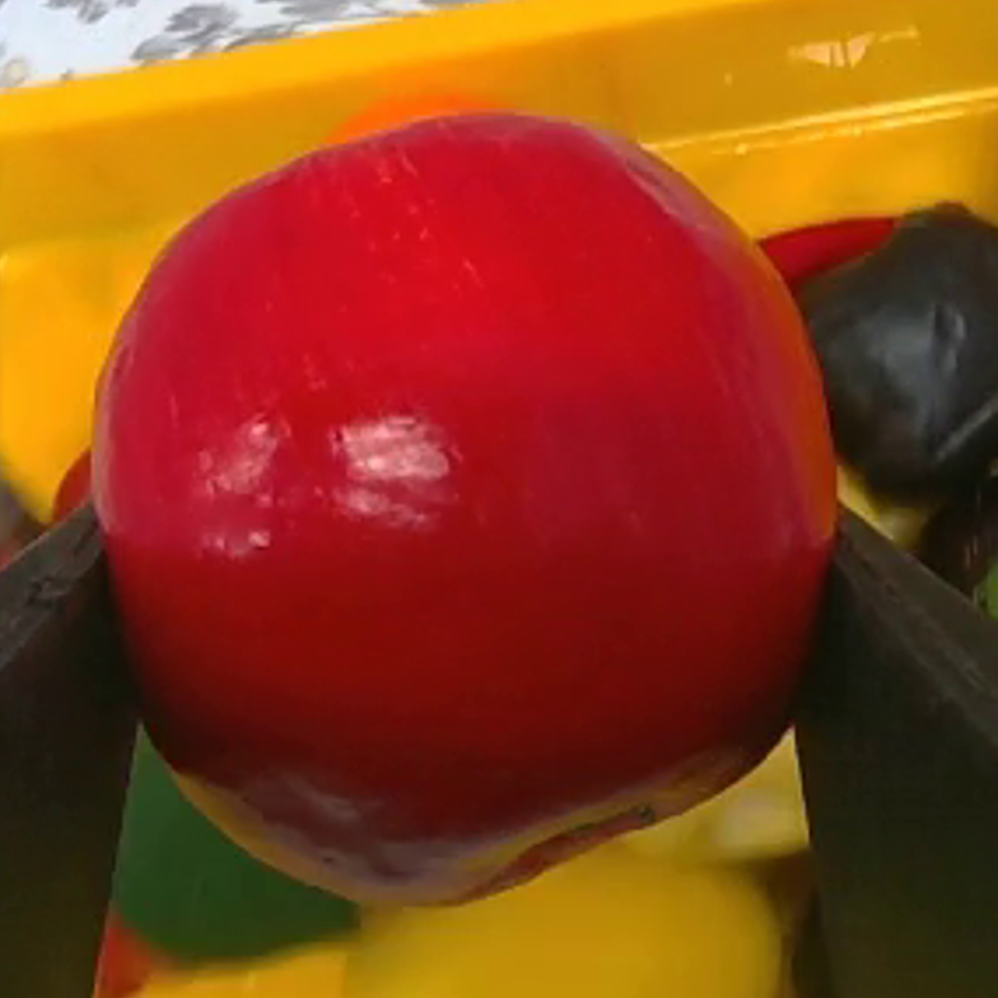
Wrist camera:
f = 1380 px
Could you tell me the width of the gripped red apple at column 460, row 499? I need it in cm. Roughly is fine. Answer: The real-world width of the gripped red apple at column 460, row 499 is close to 7cm.
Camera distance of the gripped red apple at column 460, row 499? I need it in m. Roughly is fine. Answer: In camera coordinates, the gripped red apple at column 460, row 499 has a depth of 0.11m.
